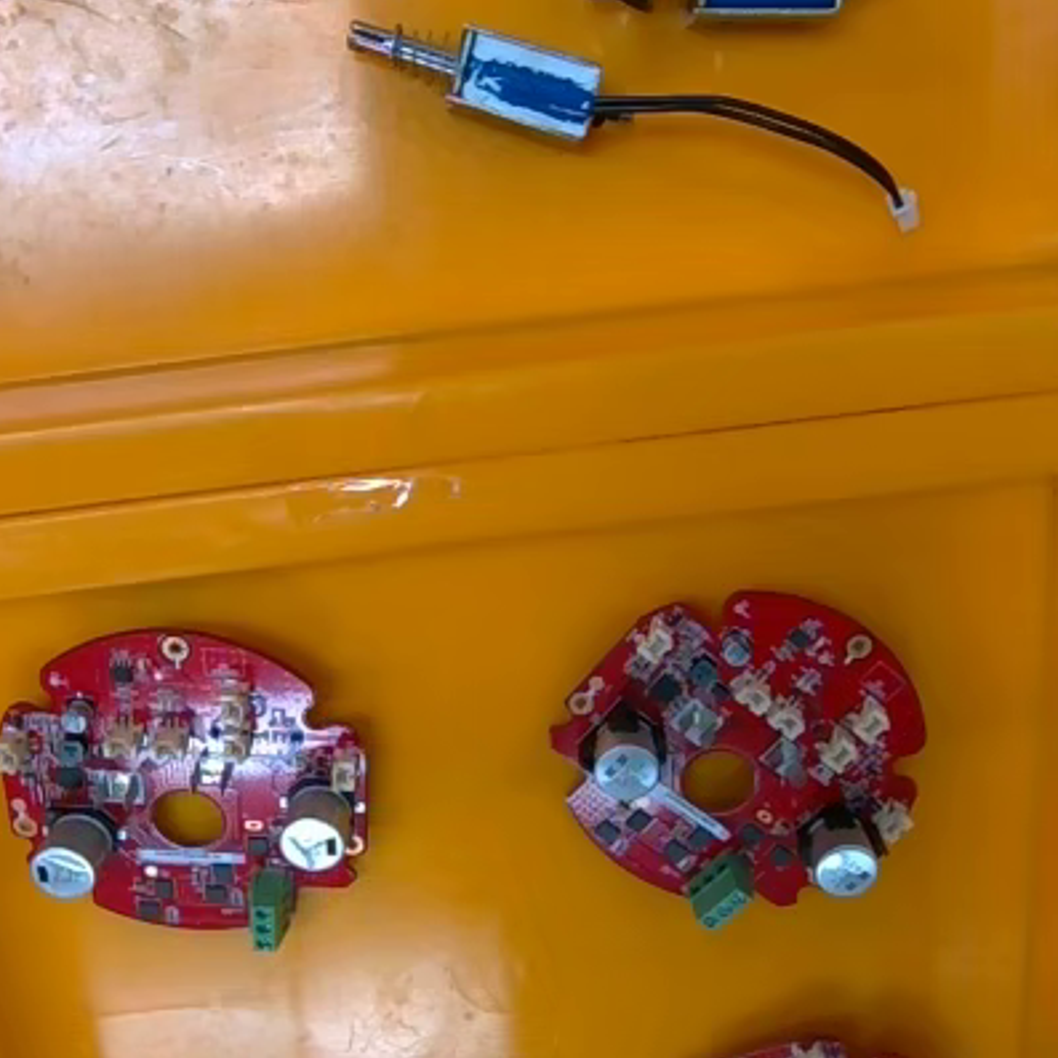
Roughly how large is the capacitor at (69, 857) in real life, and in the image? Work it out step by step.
Actual span ≈ 2.2 cm
Endpoints: (50, 897), (91, 816)
Span in pixels = √((91 − 50)² + (897 − 816)²) = 91 px
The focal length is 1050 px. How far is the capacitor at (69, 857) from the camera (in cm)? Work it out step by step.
Depth = focal length × actual span / span in pixels = 1050 × 2.2 / 91 = 25.4 cm
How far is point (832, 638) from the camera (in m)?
0.254
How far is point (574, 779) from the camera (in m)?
0.277
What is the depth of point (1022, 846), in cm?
29.0
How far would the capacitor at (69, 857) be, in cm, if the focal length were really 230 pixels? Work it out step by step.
Depth = focal length × actual span / span in pixels = 230 × 2.2 / 91 = 5.6 cm
